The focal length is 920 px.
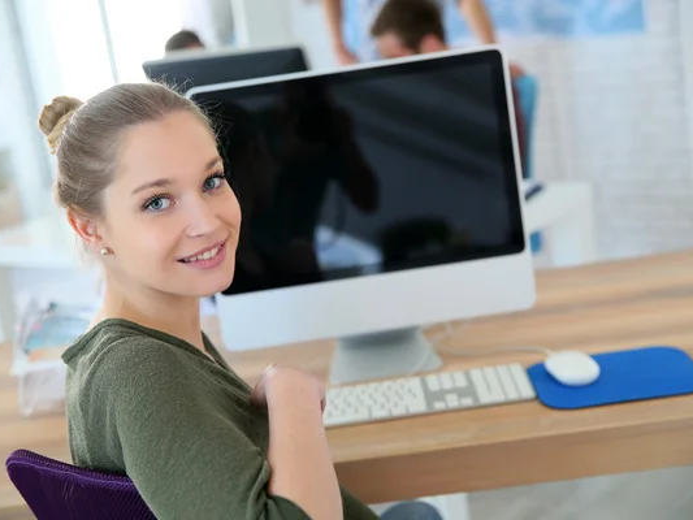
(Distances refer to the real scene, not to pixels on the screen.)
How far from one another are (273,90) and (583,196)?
4.93 ft

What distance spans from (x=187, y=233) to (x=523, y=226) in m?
0.63

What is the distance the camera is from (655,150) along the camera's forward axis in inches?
143

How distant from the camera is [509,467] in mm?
1242

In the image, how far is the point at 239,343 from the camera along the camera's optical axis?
1.49m

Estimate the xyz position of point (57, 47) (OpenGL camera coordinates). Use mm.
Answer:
(-1515, 1116, -4828)

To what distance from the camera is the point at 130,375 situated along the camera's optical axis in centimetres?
88

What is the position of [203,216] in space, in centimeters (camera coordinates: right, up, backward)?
(-16, 5, -100)

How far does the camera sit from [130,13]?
4.53 metres

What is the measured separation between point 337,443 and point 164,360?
0.45 m

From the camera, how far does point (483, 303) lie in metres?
1.47

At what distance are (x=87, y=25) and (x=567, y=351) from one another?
3.91 metres

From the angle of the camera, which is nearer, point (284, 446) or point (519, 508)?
point (284, 446)

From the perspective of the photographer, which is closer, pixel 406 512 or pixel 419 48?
pixel 406 512

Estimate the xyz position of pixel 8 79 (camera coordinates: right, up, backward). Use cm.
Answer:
(-180, 96, -489)

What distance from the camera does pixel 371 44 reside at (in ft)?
12.7

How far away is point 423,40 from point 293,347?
1668 mm

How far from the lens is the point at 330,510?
0.89 m

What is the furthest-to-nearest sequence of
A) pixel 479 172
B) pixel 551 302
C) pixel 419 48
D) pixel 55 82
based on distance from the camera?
1. pixel 55 82
2. pixel 419 48
3. pixel 551 302
4. pixel 479 172

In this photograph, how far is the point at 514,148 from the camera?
143cm

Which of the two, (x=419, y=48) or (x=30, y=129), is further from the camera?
(x=30, y=129)

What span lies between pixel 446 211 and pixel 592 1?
2.41 meters

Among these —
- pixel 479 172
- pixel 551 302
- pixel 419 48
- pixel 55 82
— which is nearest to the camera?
pixel 479 172
